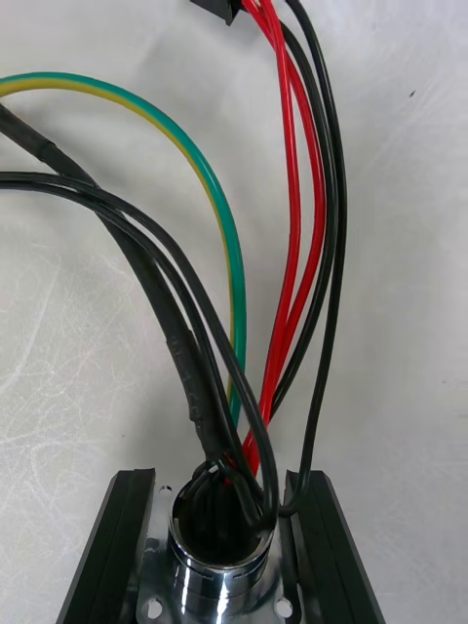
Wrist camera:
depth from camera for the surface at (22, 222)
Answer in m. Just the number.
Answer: 0.103
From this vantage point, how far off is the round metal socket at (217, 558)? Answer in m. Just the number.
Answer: 0.081
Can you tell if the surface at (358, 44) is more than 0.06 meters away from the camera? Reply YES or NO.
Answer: YES
